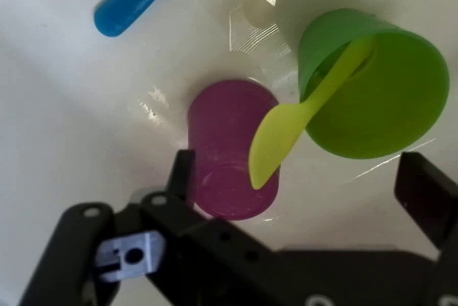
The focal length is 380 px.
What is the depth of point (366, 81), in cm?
26.1
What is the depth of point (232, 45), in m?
0.27
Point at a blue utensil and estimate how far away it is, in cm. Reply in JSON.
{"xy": [126, 4], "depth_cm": 25.4}
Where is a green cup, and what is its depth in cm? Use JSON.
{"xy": [383, 109], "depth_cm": 23.0}
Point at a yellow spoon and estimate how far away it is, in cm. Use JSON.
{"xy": [285, 122], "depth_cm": 18.2}
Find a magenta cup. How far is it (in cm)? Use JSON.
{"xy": [231, 106], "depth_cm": 26.2}
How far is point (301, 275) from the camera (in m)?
0.08
